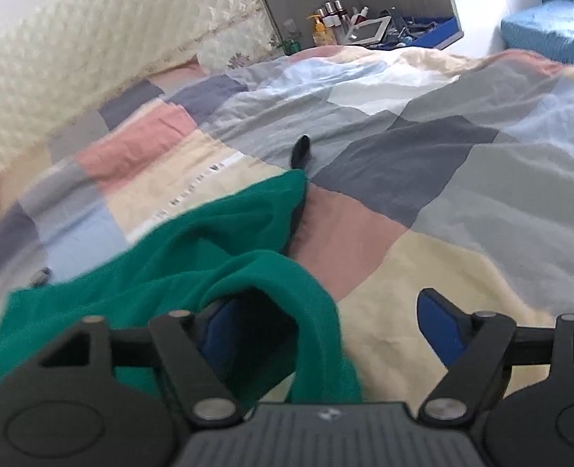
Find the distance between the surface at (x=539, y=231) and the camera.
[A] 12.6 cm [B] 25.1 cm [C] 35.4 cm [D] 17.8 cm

[B] 25.1 cm

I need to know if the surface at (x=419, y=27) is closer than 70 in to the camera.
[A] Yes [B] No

[A] Yes

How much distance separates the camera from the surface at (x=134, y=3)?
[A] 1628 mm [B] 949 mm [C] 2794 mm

[B] 949 mm

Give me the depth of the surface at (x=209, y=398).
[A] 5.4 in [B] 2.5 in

[B] 2.5 in

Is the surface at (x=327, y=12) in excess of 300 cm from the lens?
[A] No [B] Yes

[A] No

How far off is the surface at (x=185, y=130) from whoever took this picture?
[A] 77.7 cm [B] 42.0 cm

[A] 77.7 cm

